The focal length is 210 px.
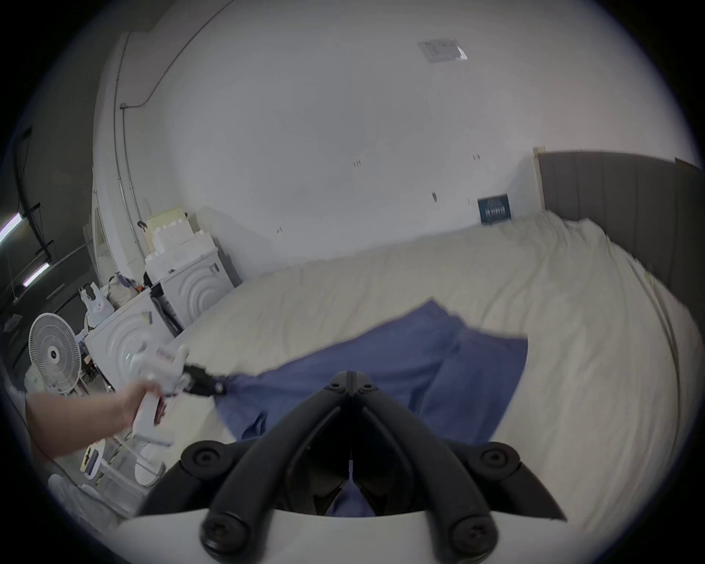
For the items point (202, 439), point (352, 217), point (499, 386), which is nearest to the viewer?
point (499, 386)

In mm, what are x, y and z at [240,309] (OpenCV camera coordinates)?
(-536, 131, 901)

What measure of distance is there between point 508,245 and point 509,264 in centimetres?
14.7

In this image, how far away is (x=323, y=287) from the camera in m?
0.807

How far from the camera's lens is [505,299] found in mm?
373

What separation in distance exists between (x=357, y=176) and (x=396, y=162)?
21.7 cm

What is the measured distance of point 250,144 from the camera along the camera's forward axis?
1.064m

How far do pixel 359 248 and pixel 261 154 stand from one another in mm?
879

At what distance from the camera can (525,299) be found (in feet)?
1.120

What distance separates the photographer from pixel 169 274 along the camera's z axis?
3.312 ft

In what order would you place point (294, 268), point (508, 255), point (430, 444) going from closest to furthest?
point (430, 444)
point (508, 255)
point (294, 268)

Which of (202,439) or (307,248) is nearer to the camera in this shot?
(202,439)

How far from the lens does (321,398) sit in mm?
79

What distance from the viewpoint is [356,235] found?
1.173m

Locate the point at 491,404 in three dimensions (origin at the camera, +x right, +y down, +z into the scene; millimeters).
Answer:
(192, 169, 214)

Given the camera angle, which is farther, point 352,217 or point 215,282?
point 215,282

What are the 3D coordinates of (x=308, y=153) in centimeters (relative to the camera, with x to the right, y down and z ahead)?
(-24.8, -72.8, 102.0)

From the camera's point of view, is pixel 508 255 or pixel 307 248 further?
pixel 307 248

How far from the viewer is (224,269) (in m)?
1.460

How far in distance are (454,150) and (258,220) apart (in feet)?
4.194

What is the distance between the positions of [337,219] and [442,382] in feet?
3.425

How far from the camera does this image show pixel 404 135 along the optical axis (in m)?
0.849

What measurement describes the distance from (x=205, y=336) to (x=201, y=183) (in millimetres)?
1336
